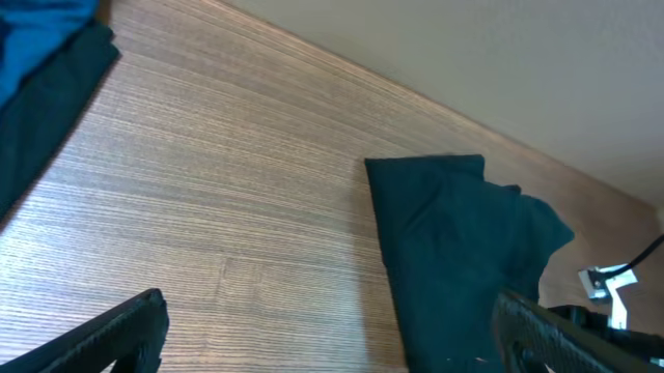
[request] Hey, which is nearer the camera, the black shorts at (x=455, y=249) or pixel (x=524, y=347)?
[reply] pixel (x=524, y=347)
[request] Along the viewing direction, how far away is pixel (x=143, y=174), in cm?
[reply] 30.9cm
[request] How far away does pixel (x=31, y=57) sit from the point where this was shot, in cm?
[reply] 27.5cm
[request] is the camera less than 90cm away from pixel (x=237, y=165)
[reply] yep
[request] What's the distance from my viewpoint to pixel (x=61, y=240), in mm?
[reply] 269mm
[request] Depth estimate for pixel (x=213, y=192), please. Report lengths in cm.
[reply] 33.4cm
